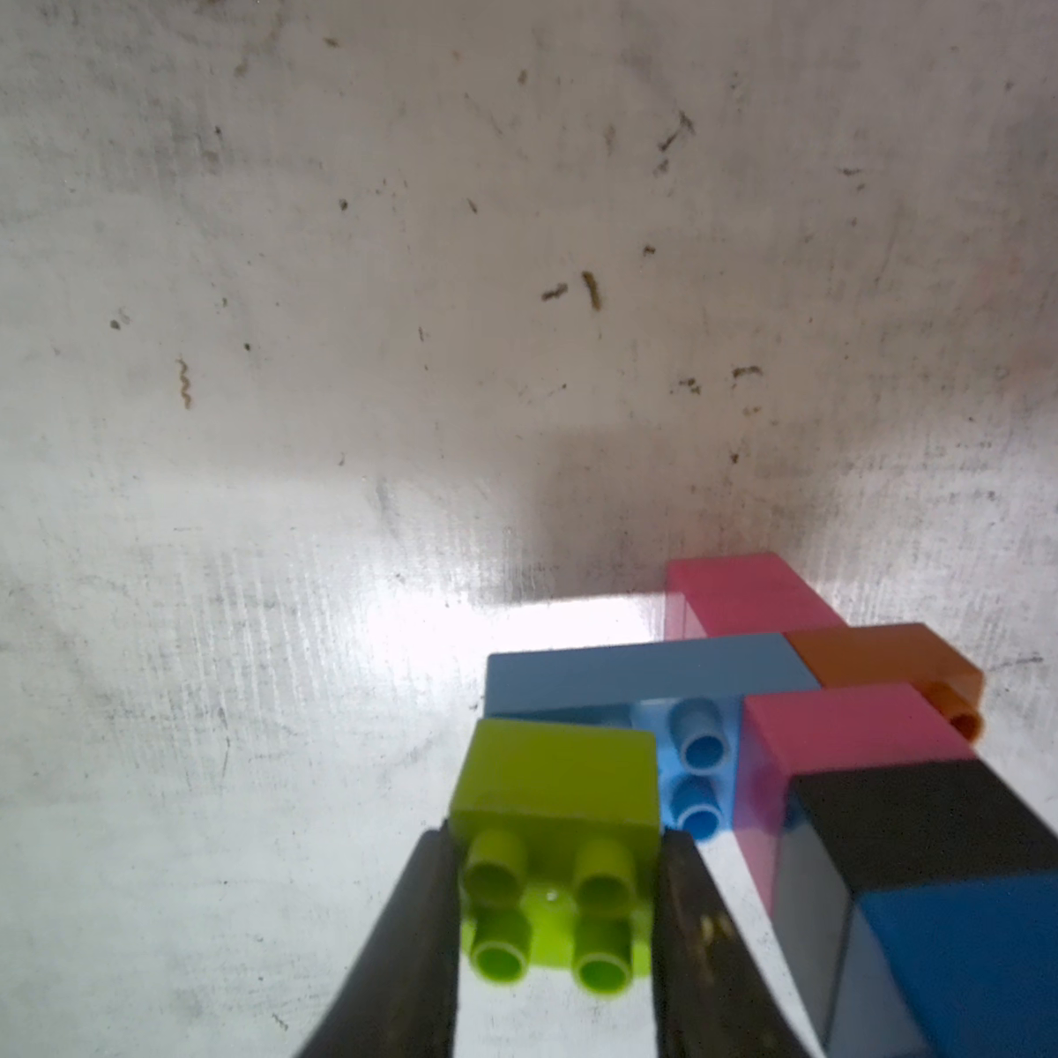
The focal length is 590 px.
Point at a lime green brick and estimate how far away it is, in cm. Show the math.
Position in the image: (556, 795)
Edge pixels: (461, 848), (655, 865)
Size in pixels = √((655 - 461)² + (865 - 848)²) = 195 px
Actual size ≈ 2.9 cm
Depth = focal length · actual size / size in pixels = 590 · 2.9 / 195 = 8.8 cm
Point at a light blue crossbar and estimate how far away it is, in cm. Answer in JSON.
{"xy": [627, 672], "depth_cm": 11.9}
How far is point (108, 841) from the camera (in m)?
0.179
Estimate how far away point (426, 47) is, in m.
0.120
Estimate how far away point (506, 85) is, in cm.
12.3
